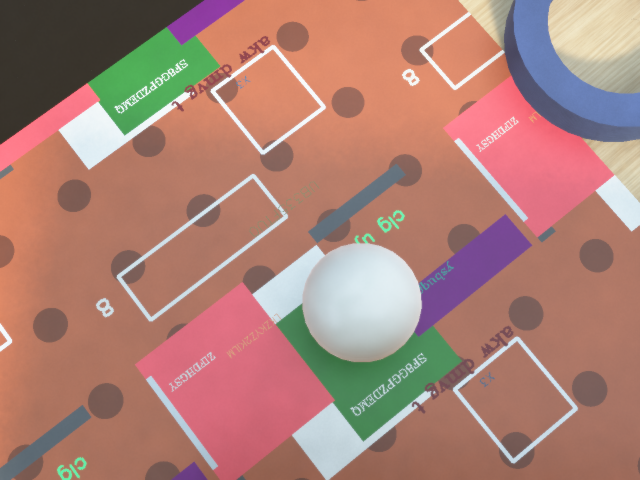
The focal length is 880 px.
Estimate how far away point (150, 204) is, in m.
0.460
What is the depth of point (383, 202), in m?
0.460
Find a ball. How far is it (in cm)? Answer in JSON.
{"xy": [361, 302], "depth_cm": 39.2}
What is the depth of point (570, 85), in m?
0.449
